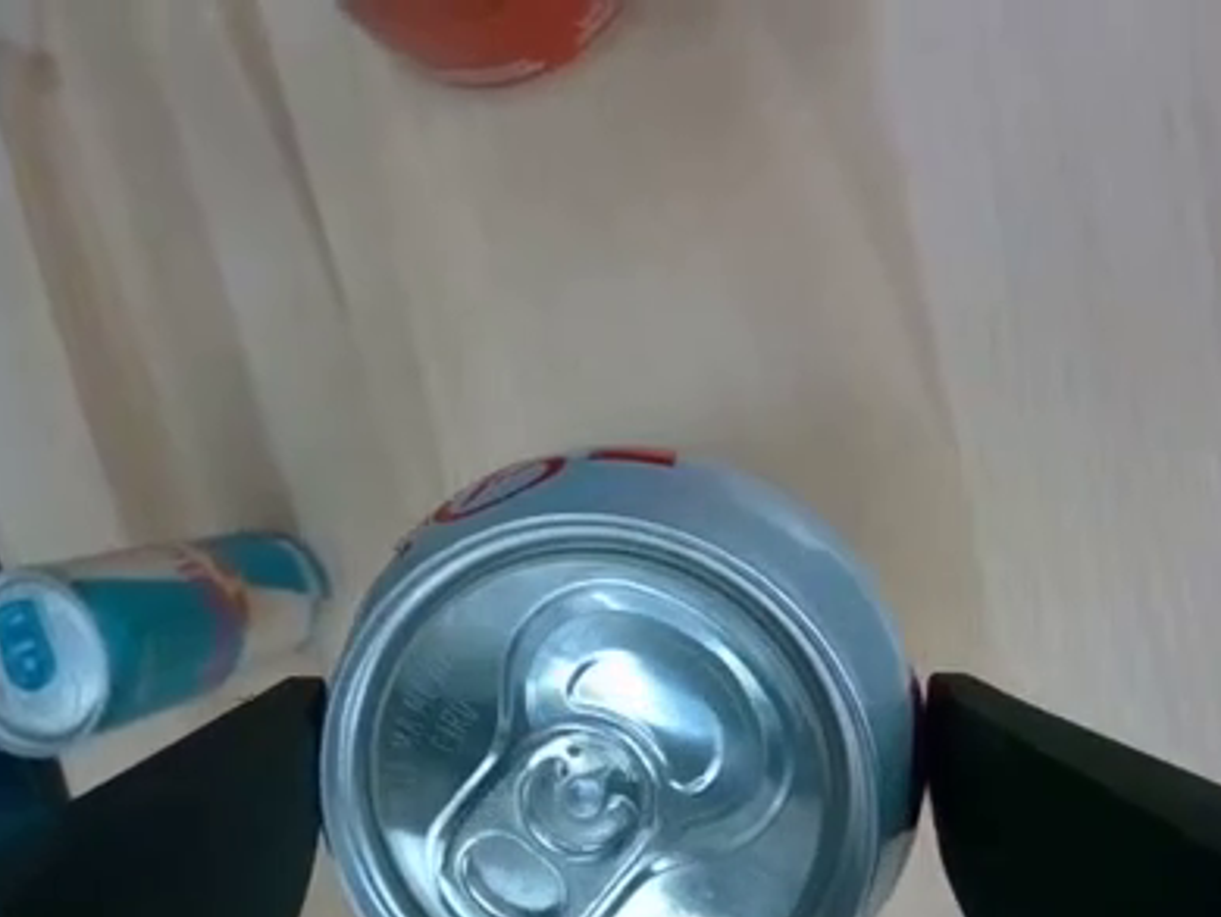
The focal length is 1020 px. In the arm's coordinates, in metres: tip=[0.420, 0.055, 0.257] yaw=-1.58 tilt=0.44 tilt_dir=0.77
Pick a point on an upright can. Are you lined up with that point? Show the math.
Upright can: pixel (618, 796)
Spot straight below the gripper: (647, 733)
Error right in the picture ≈ 0.000 m
Error up in the picture ≈ -0.003 m
Picture right, in the arm's axes = (cos(yaw), sin(yaw)) = (cos(-1.58), sin(-1.58)) = (-0.009, -1.000)
Picture up, in the arm's axes = (-sin(yaw), cos(yaw)) = (1.000, -0.009)
Move = error right * picture right + error up * picture up = 0.000 * (-0.009, -1.000) + (-0.003) * (1.000, -0.009) = (-0.003, 0.000) m
Target = tip + move = (0.420, 0.055) + (-0.003, 0.000) = (0.417, 0.055) m
Distance to move = sqrt((-0.003)^2 + 0.000^2) = 0.003 m
Lined up (within 0.02 m)? 0.003 < 0.02, so yes
